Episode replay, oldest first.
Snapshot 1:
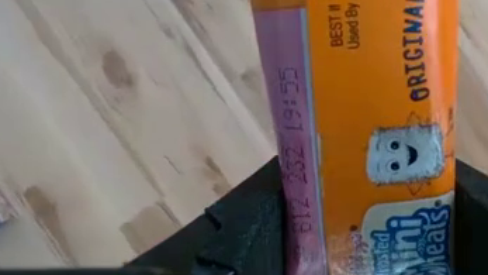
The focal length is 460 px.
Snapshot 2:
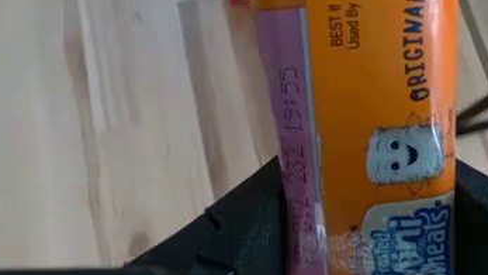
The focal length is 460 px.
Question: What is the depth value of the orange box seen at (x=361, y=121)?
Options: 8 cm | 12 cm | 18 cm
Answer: 8 cm

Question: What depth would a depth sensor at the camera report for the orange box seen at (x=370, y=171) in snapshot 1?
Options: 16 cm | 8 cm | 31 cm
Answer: 8 cm

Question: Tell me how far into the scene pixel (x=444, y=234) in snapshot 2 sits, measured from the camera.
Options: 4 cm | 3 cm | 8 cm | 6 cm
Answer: 8 cm

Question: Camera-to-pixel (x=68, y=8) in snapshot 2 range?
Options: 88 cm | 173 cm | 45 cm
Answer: 45 cm

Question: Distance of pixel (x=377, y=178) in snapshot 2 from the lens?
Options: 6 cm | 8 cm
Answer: 8 cm

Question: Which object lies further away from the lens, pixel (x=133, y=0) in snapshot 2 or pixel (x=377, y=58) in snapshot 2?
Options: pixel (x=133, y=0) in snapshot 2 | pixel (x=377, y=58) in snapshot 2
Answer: pixel (x=133, y=0) in snapshot 2

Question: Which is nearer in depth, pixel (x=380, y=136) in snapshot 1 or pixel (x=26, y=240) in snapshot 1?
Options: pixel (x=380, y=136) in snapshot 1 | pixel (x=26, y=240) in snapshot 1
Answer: pixel (x=380, y=136) in snapshot 1

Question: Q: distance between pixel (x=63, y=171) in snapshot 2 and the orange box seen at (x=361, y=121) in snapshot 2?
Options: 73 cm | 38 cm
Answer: 38 cm

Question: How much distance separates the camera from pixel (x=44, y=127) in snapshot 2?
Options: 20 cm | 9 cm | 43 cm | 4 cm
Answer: 43 cm

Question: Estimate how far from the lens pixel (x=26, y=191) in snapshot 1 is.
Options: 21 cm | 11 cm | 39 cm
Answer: 39 cm

